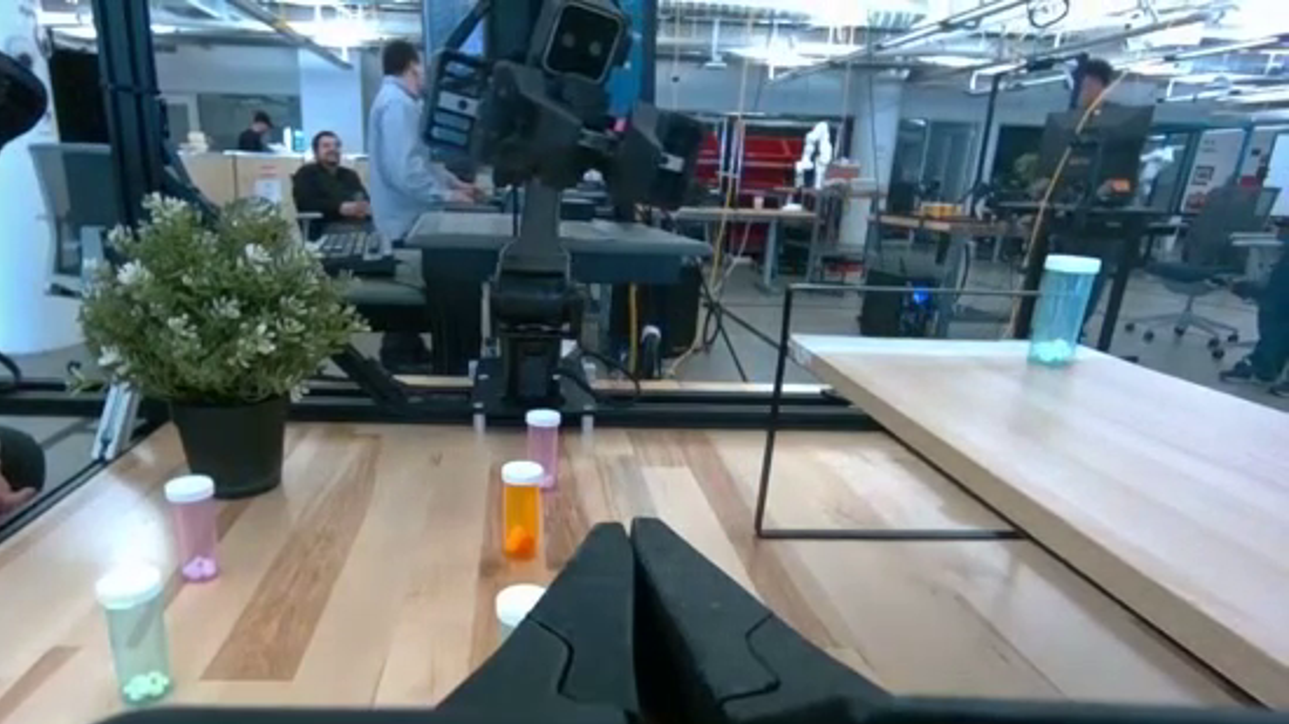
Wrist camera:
[request] Which way does the plant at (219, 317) have to go in the picture to reach the pink bottle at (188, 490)? Up or down?
[reply] Down.
[request] Is the plant narrow enough for the robot's fingers, which open to 4 inches?
[reply] No.
